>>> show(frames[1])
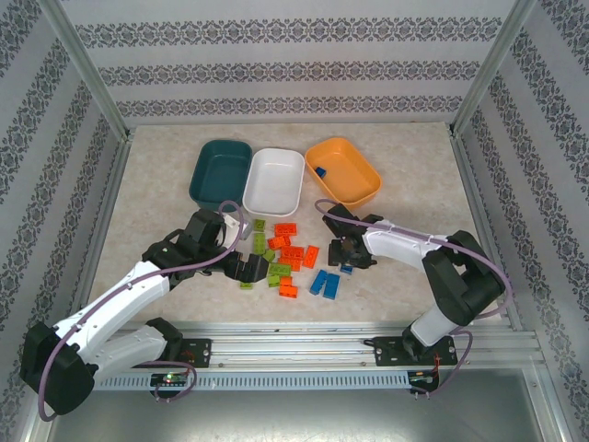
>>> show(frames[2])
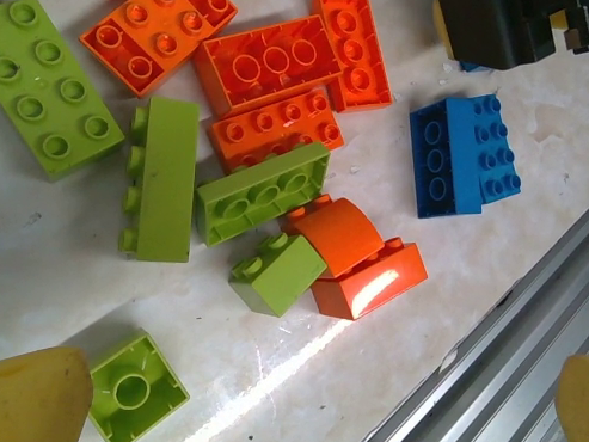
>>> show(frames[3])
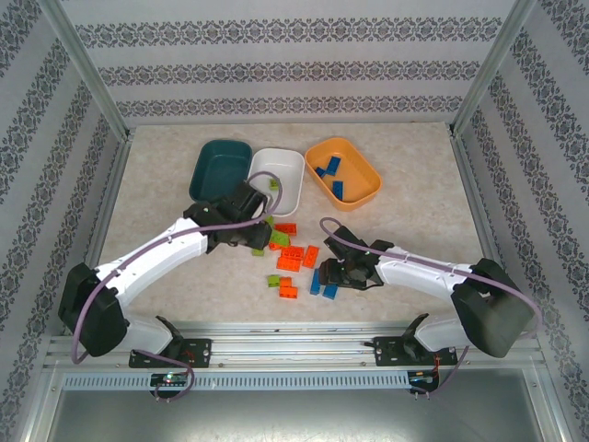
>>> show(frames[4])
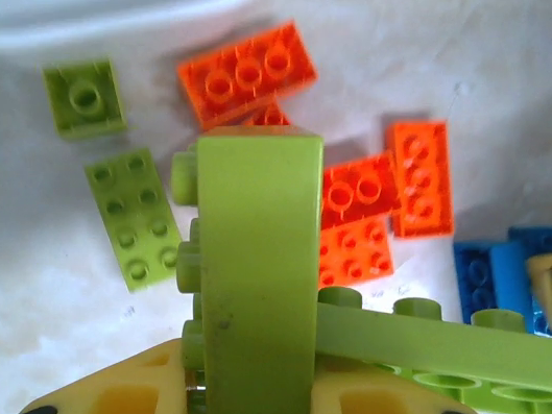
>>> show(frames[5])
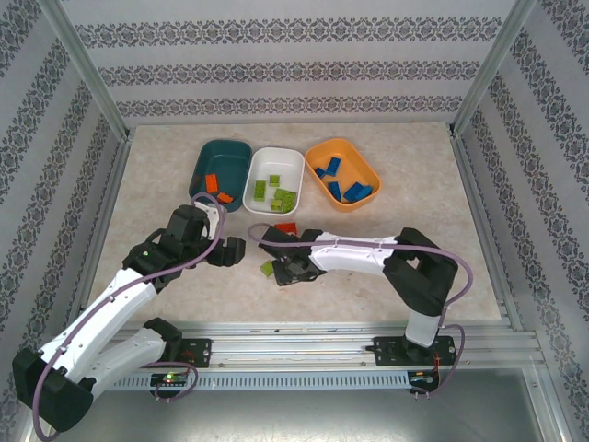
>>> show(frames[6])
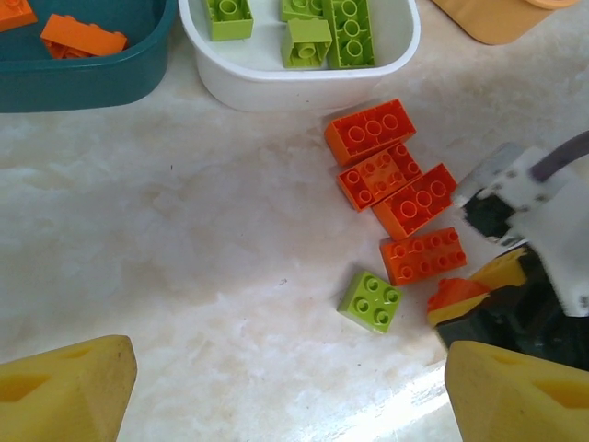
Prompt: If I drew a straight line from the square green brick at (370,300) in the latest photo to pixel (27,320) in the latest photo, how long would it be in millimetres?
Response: 215 millimetres

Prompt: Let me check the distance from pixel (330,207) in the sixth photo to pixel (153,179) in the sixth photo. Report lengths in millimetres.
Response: 130 millimetres

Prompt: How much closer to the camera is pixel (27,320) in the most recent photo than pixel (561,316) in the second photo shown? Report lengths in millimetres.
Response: 102 millimetres

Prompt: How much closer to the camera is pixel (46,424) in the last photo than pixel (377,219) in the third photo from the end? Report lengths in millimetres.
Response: 163 millimetres

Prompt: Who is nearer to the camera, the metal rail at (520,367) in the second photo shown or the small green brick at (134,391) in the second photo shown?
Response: the small green brick

